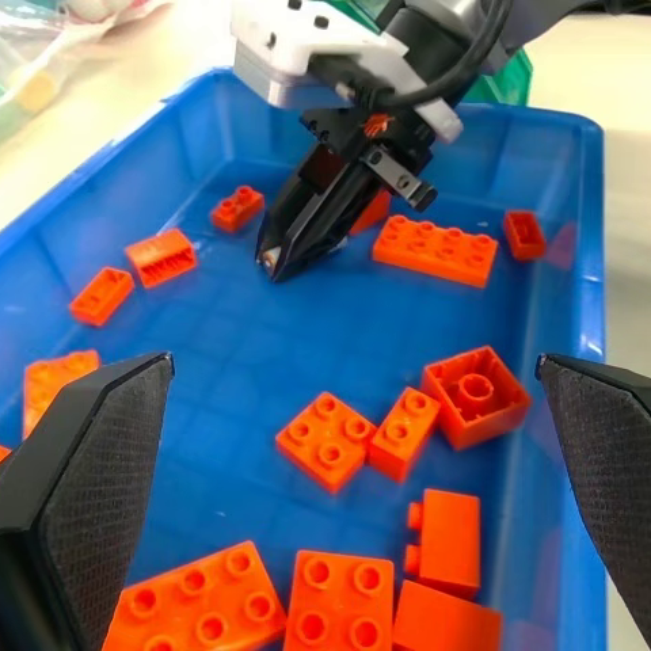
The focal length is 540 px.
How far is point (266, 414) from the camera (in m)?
0.222
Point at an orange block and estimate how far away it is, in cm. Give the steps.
Position in the image: (342, 593)
Edges: (291, 600), (393, 604)
Apparent size = √((393 - 291)² + (604 - 600)²) = 102 px
True size ≈ 3.0 cm
Depth = focal length × true size / apparent size = 540 × 3.0 / 102 = 15.9 cm
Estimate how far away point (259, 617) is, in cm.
15.6
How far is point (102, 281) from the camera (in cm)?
26.2
